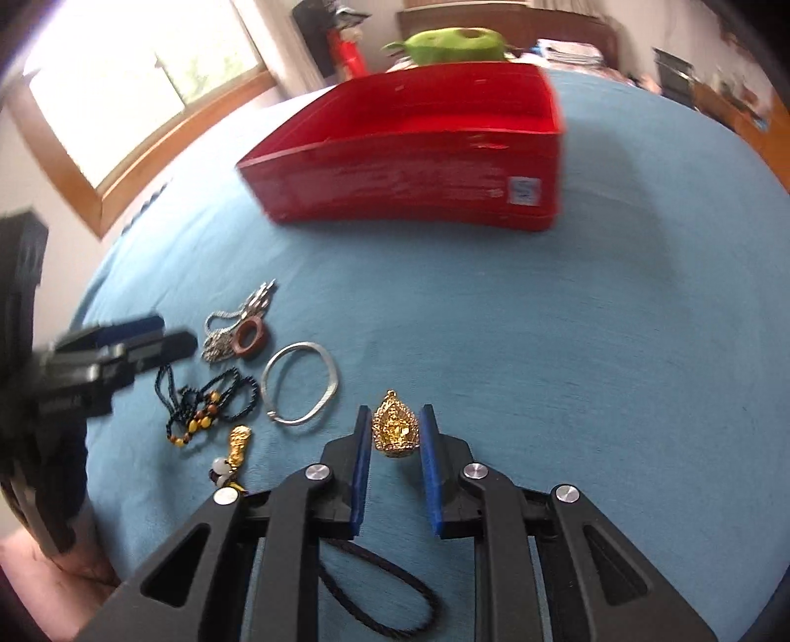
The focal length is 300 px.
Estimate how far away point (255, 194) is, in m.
0.220
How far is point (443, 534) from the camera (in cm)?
6.6
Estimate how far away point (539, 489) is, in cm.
10.5
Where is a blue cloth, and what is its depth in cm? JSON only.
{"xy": [543, 321], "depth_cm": 14.0}
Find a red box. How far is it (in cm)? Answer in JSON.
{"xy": [410, 183], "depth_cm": 17.2}
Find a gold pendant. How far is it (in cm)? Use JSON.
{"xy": [395, 427], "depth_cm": 11.9}
